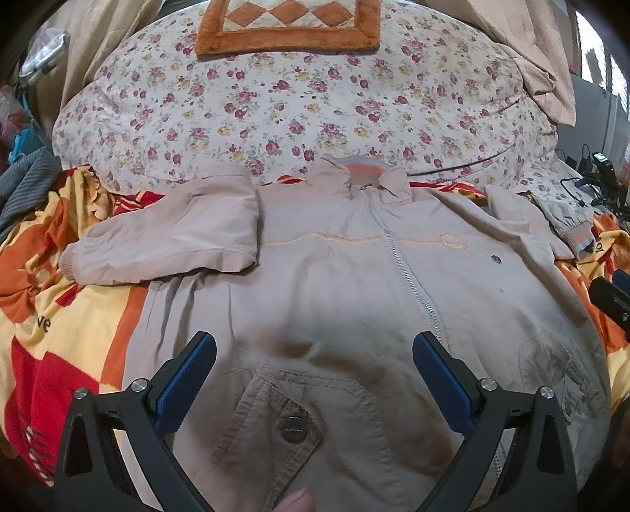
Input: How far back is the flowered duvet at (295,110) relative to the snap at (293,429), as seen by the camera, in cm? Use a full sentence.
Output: The flowered duvet at (295,110) is farther from the camera than the snap at (293,429) by 28.1 cm.
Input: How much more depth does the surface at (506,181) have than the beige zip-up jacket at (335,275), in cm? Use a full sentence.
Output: Seen from the camera, the surface at (506,181) lies further off than the beige zip-up jacket at (335,275) by about 23.3 cm.
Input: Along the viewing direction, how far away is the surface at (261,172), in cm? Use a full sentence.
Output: The surface at (261,172) sits 41.1 cm from the camera.
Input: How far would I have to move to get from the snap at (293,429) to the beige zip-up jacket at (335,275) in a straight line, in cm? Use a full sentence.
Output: Going straight from the snap at (293,429) to the beige zip-up jacket at (335,275) covers 12.7 cm.
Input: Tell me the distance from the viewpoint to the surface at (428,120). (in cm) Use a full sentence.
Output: The surface at (428,120) has a depth from the camera of 41.2 cm.
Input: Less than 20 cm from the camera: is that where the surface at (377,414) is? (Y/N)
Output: Y
